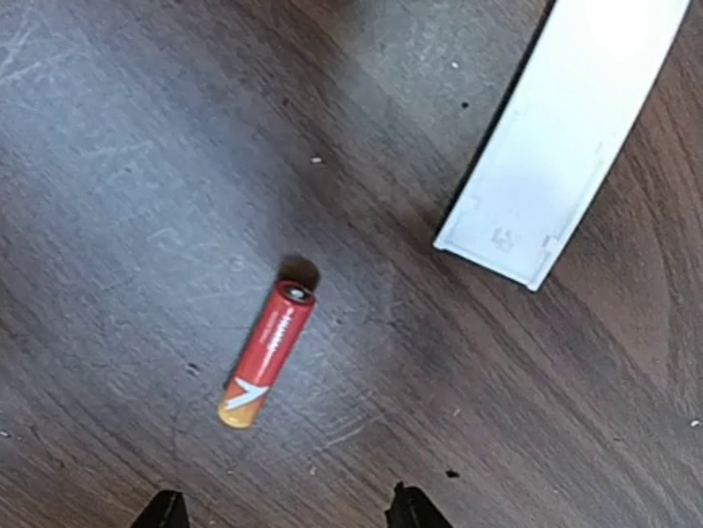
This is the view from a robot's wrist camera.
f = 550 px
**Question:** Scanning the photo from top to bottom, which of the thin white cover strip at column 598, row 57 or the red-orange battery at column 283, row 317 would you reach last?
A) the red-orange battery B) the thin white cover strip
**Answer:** A) the red-orange battery

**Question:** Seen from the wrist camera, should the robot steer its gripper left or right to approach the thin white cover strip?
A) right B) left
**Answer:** A) right

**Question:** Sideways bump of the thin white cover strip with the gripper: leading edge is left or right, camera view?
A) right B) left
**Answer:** A) right

